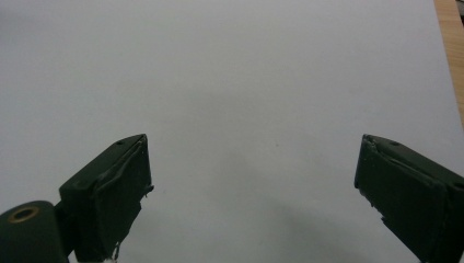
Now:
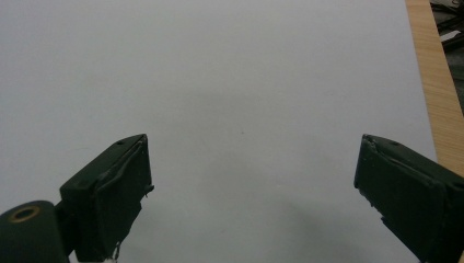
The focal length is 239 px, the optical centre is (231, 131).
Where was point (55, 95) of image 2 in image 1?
[93, 99]
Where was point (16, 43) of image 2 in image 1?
[56, 46]
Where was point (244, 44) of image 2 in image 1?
[276, 55]
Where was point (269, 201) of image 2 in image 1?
[305, 215]
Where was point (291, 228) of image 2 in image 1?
[327, 244]
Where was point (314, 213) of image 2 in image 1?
[349, 229]
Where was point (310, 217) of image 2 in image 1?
[345, 234]
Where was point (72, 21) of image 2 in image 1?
[108, 26]
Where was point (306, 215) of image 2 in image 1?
[342, 231]
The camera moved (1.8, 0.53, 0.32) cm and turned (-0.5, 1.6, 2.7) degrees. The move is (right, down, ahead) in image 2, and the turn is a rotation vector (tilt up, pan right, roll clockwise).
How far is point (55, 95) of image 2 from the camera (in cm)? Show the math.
In image 1: (93, 99)
Lens distortion: small
Without the rotation = (93, 99) rotated by (0.5, -1.6, -2.7) degrees = (82, 103)
Parallax in x = 82 - 55 = 27 px
Pixels from centre = 82 - 231 = -149 px
Depth = (focal length · move right - pixels from centre · move ahead) / parallax = (239 · 1.8 - (-149) · 0.32) / 27 = (430.2 - (-47.68)) / 27 = 477.88 / 27 = 17.7 cm
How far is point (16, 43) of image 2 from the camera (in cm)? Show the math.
In image 1: (56, 46)
Lens distortion: small
Without the rotation = (56, 46) rotated by (0.5, -1.6, -2.7) degrees = (41, 50)
Parallax in x = 41 - 16 = 25 px
Pixels from centre = 41 - 231 = -190 px
Depth = (focal length · move right - pixels from centre · move ahead) / parallax = (239 · 1.8 - (-190) · 0.32) / 25 = (430.2 - (-60.8)) / 25 = 491 / 25 = 19.6 cm
